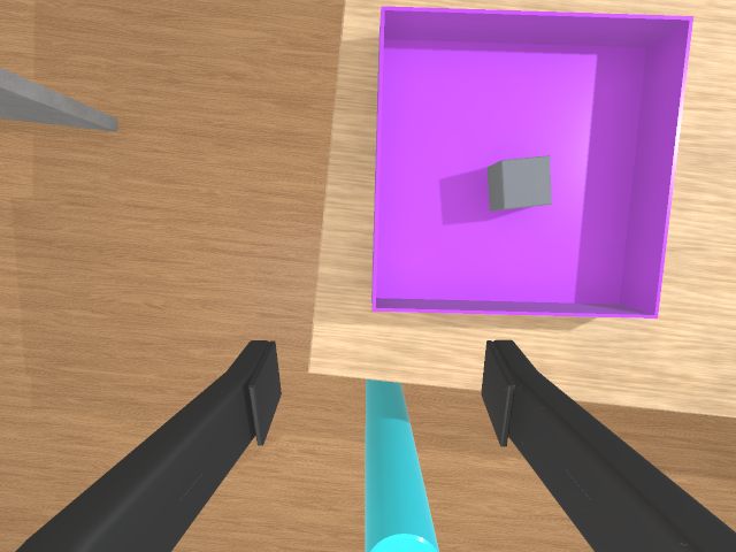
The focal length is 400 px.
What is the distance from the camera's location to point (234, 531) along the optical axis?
1.370m

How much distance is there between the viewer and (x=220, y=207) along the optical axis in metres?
1.234

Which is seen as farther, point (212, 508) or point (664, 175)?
point (212, 508)

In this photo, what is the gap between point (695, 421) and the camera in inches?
52.34

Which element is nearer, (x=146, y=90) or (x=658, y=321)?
(x=658, y=321)

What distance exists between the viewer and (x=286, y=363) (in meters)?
1.297

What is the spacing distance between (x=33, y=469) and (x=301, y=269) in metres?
1.137

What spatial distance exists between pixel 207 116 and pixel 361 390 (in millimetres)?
981

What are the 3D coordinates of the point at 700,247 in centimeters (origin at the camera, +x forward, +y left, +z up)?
(43.7, -36.5, 3.1)

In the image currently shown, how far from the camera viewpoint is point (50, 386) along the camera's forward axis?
1.303 m

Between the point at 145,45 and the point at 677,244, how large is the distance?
4.591ft

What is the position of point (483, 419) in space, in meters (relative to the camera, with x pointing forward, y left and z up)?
(1.324, -0.385, -0.477)

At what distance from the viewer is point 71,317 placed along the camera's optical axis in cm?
127.5

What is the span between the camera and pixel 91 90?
1190 mm

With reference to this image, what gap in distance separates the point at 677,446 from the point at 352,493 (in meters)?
1.110

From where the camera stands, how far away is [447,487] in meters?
1.354
